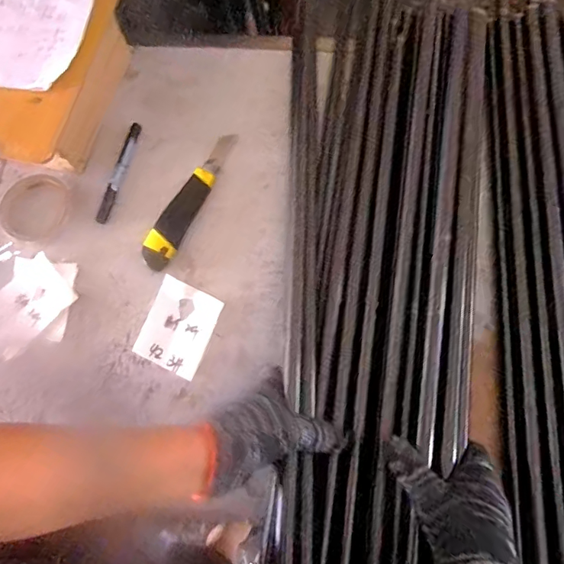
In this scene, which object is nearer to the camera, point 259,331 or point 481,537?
point 481,537

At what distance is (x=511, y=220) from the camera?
534 millimetres

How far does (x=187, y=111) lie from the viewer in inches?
22.99

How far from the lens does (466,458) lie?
0.431m

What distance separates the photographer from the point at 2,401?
1.634 feet

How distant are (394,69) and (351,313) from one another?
319mm

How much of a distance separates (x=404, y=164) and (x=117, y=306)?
1.221 ft

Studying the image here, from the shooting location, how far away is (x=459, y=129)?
51.9 centimetres

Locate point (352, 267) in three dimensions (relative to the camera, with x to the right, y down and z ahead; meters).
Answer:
(0.073, -0.018, 0.493)

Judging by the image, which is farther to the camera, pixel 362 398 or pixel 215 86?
pixel 215 86

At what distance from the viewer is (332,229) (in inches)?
19.76

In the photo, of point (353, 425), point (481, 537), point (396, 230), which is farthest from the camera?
point (396, 230)

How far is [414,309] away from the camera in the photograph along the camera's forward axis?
478 millimetres

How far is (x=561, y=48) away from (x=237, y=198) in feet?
1.481

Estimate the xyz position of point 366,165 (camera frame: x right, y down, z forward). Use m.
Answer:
(0.097, -0.138, 0.530)

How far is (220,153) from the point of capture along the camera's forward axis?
22.68 inches

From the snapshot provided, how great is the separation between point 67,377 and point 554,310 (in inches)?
20.67

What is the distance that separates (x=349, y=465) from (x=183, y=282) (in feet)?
0.846

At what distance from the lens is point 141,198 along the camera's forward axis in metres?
0.562

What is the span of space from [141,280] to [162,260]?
37mm

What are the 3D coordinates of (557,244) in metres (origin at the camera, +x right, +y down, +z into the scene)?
(0.295, -0.043, 0.515)

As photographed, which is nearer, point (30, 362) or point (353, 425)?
point (353, 425)

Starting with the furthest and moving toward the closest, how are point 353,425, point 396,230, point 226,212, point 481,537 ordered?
1. point 226,212
2. point 396,230
3. point 353,425
4. point 481,537
